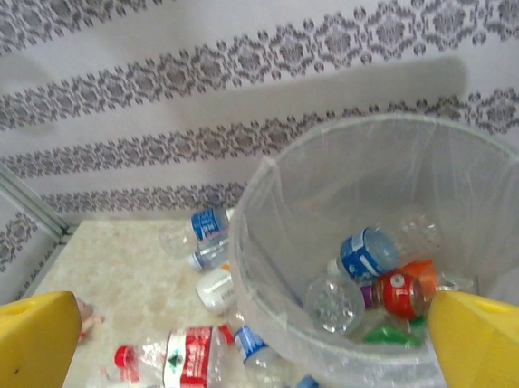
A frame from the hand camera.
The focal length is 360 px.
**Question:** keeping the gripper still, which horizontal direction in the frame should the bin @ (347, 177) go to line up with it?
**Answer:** left

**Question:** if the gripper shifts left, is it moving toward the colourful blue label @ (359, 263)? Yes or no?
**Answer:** no

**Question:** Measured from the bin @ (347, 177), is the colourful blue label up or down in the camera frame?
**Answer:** down

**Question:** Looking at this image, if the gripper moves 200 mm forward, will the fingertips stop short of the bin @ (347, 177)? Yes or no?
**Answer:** yes

